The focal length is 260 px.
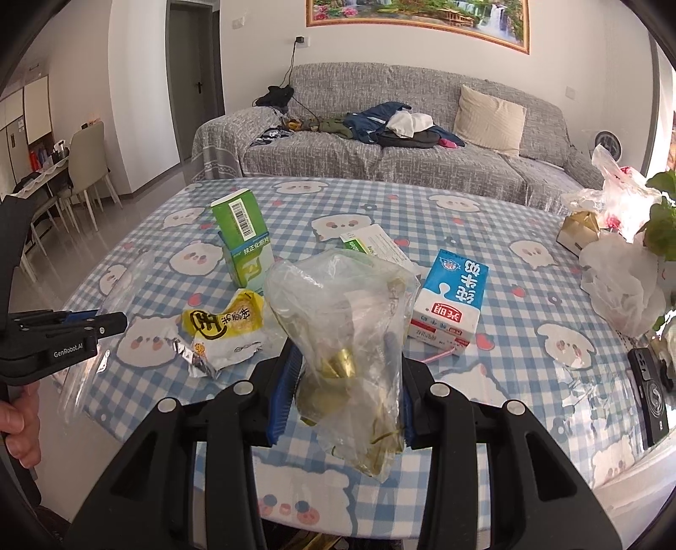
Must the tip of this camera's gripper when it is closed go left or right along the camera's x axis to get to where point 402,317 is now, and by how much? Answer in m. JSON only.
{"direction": "right", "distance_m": 0.022}

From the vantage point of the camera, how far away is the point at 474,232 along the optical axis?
0.410 meters

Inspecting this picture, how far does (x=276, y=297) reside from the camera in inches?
3.78

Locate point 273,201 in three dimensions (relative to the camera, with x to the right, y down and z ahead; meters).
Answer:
(-0.141, -0.147, 0.488)

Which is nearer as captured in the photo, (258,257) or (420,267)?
(258,257)

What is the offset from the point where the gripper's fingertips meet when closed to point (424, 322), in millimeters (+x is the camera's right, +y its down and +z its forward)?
(72, 6, 101)

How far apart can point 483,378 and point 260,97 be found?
2073 millimetres

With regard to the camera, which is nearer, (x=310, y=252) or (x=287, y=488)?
(x=287, y=488)

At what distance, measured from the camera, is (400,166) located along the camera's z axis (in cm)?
96.4

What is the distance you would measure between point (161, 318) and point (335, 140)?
1.055 meters

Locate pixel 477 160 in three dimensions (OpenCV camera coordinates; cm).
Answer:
(58.9, -50.6, 96.7)

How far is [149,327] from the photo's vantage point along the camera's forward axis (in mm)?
251

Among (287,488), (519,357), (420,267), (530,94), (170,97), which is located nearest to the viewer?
(287,488)

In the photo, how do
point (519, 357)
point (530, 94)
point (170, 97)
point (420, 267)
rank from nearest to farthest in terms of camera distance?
1. point (519, 357)
2. point (420, 267)
3. point (530, 94)
4. point (170, 97)

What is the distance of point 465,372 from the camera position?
0.221 metres

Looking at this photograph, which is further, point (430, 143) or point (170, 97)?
point (170, 97)

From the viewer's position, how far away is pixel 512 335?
249 mm

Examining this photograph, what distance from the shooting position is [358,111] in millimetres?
1323

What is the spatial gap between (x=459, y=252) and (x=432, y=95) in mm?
1396

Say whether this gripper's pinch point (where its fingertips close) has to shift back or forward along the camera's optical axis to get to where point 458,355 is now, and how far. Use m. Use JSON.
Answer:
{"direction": "forward", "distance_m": 0.101}

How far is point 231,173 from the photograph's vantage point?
1.088 m

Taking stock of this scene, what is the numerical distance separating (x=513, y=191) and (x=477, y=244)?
81.6 cm

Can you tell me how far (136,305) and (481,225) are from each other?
0.580 m

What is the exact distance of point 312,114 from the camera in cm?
136.3

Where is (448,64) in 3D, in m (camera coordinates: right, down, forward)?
(0.676, -1.364, 1.177)

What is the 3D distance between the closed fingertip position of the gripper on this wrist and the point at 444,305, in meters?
0.139

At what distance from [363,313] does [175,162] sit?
3280mm
